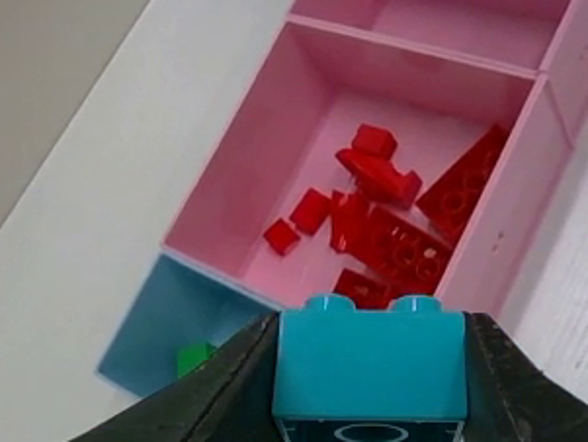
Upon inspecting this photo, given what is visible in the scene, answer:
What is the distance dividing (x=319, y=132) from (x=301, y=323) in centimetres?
36.6

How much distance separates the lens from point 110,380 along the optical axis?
0.407 meters

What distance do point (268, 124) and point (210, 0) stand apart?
184mm

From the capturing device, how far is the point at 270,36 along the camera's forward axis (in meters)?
0.552

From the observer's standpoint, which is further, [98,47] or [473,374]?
[98,47]

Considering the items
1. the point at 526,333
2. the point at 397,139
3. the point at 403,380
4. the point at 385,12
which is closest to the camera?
the point at 403,380

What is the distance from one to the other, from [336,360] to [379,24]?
40.6cm

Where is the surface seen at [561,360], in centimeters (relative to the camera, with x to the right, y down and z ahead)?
(13.3, 6.9, 36.4)

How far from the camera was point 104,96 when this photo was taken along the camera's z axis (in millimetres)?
612

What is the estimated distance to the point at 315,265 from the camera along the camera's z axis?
454mm

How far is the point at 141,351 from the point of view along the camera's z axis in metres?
0.430

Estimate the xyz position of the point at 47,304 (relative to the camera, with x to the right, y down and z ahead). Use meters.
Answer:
(-0.169, 0.058, 0.557)

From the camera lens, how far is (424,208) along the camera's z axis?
41.4 centimetres

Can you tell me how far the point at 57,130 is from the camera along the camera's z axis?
614 mm

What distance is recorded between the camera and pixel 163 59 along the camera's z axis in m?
0.596

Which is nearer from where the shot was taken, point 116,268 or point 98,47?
point 116,268

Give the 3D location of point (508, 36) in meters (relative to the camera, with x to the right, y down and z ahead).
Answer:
(0.128, -0.111, 0.447)

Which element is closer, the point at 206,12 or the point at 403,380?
the point at 403,380

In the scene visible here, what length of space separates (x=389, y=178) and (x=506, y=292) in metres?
0.094

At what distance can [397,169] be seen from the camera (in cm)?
45.1

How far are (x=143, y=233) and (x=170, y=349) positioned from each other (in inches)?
4.58

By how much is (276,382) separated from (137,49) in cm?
52.4

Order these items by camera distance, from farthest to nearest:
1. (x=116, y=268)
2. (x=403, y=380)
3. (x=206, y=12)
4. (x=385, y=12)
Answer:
1. (x=206, y=12)
2. (x=116, y=268)
3. (x=385, y=12)
4. (x=403, y=380)
